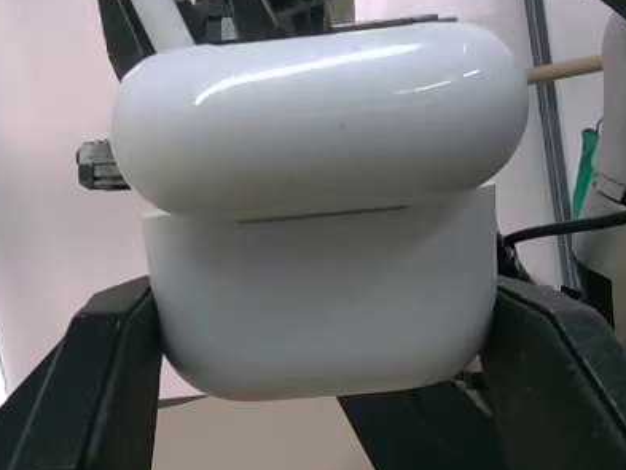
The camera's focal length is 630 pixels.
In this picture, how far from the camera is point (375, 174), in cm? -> 7.4 centimeters
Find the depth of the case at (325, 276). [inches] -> 3.4 inches
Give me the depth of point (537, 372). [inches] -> 3.1 inches
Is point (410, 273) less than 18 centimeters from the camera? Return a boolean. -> true
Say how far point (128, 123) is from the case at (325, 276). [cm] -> 3.3 centimeters
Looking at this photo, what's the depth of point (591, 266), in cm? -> 32.9 centimeters
